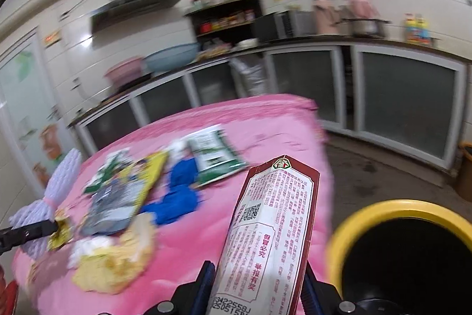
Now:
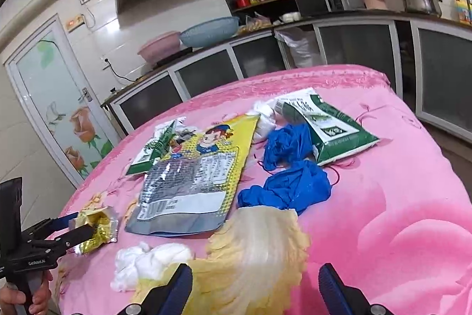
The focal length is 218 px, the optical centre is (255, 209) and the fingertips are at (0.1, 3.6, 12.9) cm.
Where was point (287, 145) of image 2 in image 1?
[178, 174]
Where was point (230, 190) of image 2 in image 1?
[138, 205]
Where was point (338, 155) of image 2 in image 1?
[213, 179]
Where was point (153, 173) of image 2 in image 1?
[99, 193]
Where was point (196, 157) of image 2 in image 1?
[125, 182]
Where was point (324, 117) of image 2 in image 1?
[216, 150]
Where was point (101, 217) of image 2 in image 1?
[64, 224]
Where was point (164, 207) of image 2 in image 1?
[102, 217]
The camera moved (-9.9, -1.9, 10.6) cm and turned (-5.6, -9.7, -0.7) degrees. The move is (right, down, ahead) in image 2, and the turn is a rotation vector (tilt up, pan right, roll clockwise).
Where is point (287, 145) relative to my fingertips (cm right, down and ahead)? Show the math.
In image 1: (178, 174)
Lens distortion: too large to triangulate
Depth ≈ 22.5 cm
Right of the camera ≈ 3.4 cm
Down from the camera ≈ -6.9 cm
Offset = (right, down, depth) - fingertips = (3.4, -6.9, 22.5) - (0.1, 3.6, 12.9) = (3.3, -10.5, 9.6) cm
Between the fingers? no
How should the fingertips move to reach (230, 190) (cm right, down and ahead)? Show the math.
In image 1: (138, 205)
Lens distortion: too large to triangulate
Depth ≈ 20.4 cm
Right of the camera = (x - centre x) × depth / focal length = (230 - 255) × 20.4 / 218 = -2.3 cm
Down from the camera = (y - centre y) × depth / focal length = (190 - 209) × 20.4 / 218 = -1.8 cm
Offset = (right, down, depth) - fingertips = (-2.3, -1.8, 20.4) - (0.1, 3.6, 12.9) = (-2.4, -5.4, 7.5) cm
Between the fingers? no
